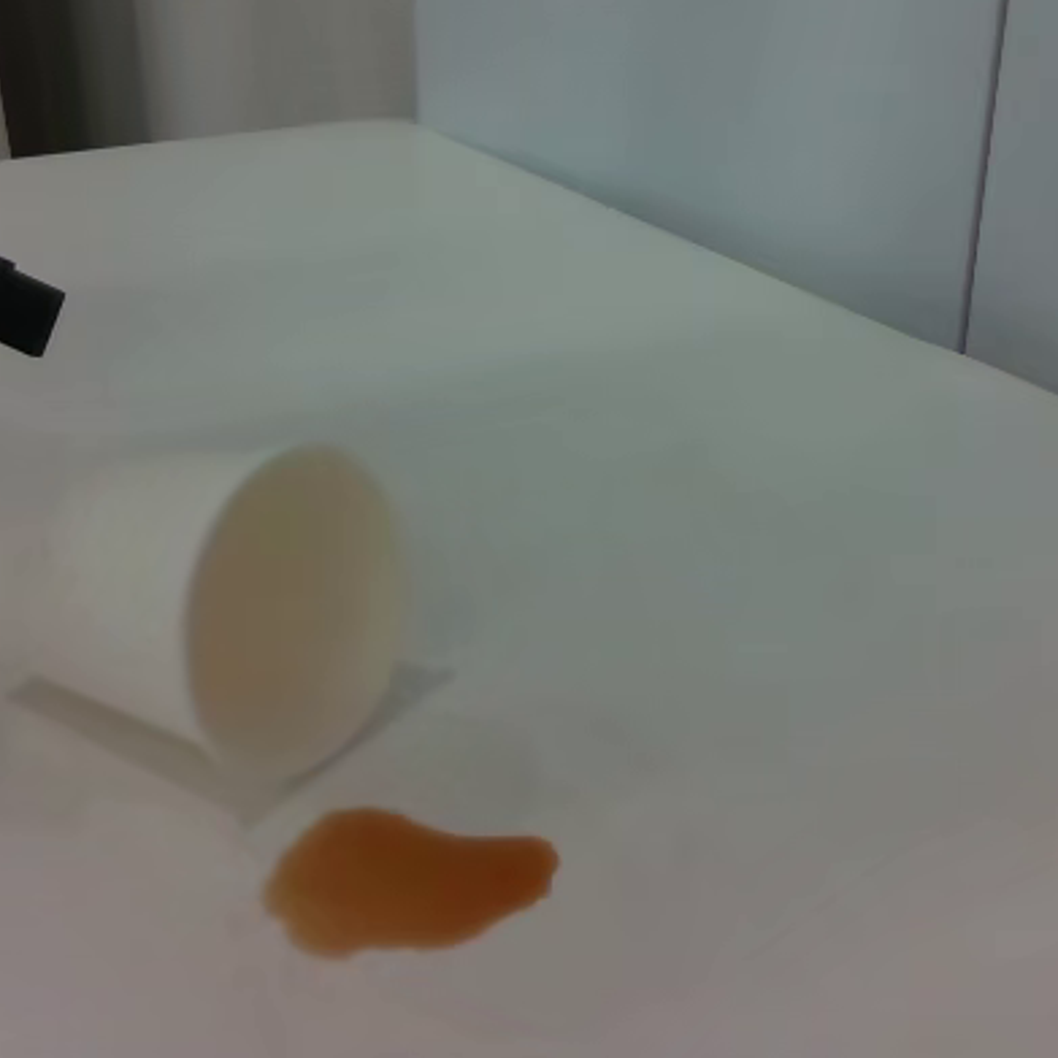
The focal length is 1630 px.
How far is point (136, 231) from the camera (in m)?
0.743
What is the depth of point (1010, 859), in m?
0.352
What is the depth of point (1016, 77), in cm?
59.9
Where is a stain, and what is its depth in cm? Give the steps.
Position in the image: (409, 883)
Edges: (262, 889), (559, 865)
Size in pixels = √((559 − 262)² + (889 − 865)²) = 298 px
True size ≈ 6.1 cm
Distance = focal length × true size ÷ size in pixels = 1630 × 6.1 ÷ 298 = 33.4 cm
